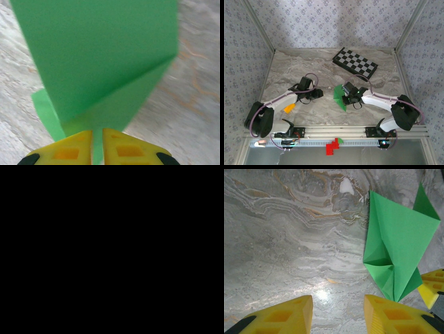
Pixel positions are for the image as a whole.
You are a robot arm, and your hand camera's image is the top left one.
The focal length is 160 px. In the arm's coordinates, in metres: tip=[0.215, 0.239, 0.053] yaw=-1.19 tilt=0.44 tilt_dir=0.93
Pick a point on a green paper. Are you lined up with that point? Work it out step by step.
Green paper: pixel (99, 53)
Going straight down, the gripper lands at: (108, 116)
Offset right in the image ≈ 0.003 m
Offset up in the image ≈ 0.048 m
Image right, in the arm's axes = (cos(yaw), sin(yaw)) = (cos(-1.19), sin(-1.19)) = (0.372, -0.928)
Image up, in the arm's axes = (-sin(yaw), cos(yaw)) = (0.928, 0.372)
Move = offset right · image right + offset up · image up = 0.003 · (0.372, -0.928) + 0.048 · (0.928, 0.372) = (0.046, 0.015) m
Goal = tip + move = (0.215, 0.239) + (0.046, 0.015) = (0.261, 0.254) m
Length of the move = √(0.046² + 0.015²) = 0.048 m
Lined up (within 0.02 m)? 0.048 ≥ 0.02, so no
